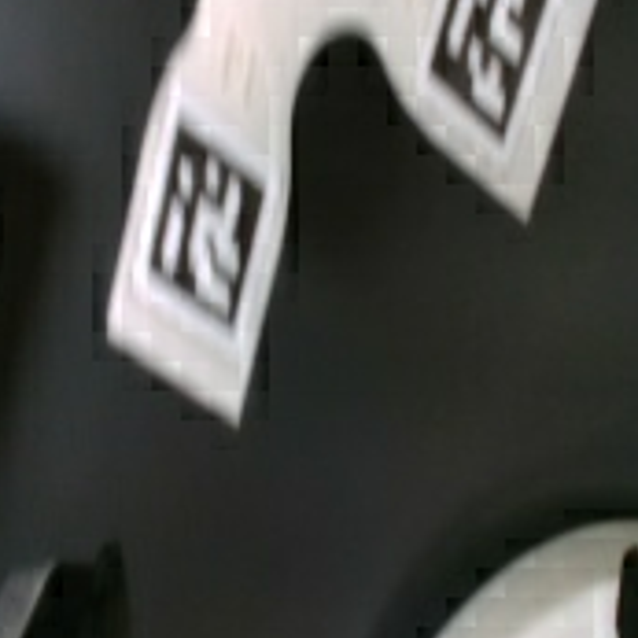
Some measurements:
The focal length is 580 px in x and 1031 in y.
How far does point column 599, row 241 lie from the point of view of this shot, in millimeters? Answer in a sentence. From the viewpoint of this photo, point column 599, row 241 is 174 mm away.
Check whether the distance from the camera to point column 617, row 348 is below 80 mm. Nope
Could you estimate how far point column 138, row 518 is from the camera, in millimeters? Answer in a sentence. The picture puts point column 138, row 518 at a depth of 175 mm.
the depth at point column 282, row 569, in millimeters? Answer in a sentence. From where the picture was taken, point column 282, row 569 is about 183 mm away.
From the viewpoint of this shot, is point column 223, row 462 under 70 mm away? Nope
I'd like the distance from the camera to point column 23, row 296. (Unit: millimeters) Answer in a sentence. The range from the camera to point column 23, row 296 is 160 mm.
